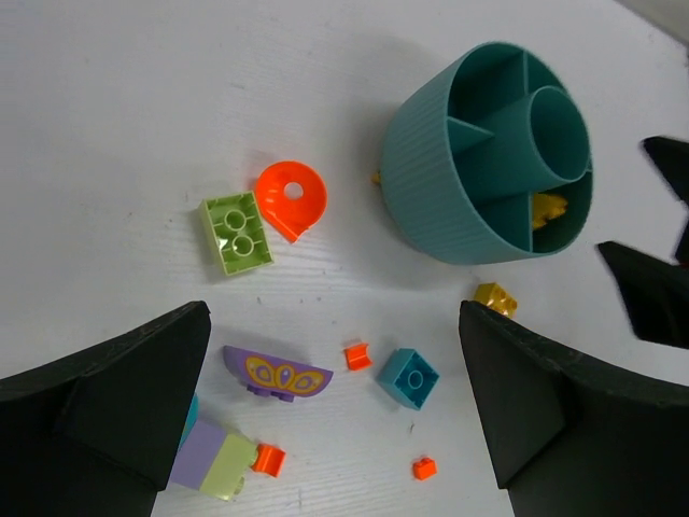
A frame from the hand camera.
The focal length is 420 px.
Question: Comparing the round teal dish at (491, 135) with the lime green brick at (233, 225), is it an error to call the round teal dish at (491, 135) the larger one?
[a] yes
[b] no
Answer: b

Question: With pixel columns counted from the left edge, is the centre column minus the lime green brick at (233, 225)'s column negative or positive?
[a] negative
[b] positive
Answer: b

